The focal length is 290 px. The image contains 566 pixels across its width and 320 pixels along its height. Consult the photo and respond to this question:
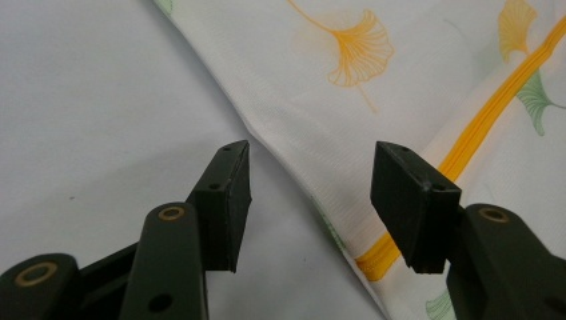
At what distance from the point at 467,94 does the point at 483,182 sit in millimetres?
52

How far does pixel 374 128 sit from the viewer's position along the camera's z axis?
0.142m

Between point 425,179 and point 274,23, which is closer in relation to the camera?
point 425,179

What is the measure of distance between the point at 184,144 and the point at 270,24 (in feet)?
0.236

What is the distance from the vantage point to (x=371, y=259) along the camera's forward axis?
12.4 cm

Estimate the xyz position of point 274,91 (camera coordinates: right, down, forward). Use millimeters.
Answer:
(-4, -31, 131)

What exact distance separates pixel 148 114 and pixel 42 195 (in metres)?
0.044

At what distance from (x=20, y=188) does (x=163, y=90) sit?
58 mm

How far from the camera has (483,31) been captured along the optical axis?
18.6 cm

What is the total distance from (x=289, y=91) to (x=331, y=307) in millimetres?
94

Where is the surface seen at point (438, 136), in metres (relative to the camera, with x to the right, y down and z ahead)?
(0.083, -0.013, 0.154)

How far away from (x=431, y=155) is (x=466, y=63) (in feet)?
0.229

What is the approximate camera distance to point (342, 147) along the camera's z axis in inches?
5.28

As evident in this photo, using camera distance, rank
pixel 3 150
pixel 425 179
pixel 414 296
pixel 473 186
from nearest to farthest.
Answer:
pixel 425 179 < pixel 3 150 < pixel 414 296 < pixel 473 186

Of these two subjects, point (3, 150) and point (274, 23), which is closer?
point (3, 150)

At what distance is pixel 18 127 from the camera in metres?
0.099

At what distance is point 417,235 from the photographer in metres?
0.074

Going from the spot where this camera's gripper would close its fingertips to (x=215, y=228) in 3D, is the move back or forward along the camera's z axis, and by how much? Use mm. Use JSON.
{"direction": "back", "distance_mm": 39}

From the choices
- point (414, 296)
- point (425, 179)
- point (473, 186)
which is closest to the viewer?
point (425, 179)

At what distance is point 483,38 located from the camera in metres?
0.184

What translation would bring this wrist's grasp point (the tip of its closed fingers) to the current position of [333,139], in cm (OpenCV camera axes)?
(1.3, -1.2, 2.2)

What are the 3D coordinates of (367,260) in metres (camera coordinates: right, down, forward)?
(0.036, 0.043, 0.123)

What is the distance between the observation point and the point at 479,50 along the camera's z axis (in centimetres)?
18.0

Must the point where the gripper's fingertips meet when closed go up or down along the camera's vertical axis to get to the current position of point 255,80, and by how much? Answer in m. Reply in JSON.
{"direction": "up", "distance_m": 0.037}

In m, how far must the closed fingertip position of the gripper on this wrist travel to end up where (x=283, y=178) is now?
0.016

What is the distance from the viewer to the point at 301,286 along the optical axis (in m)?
0.114

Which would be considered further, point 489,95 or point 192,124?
point 489,95
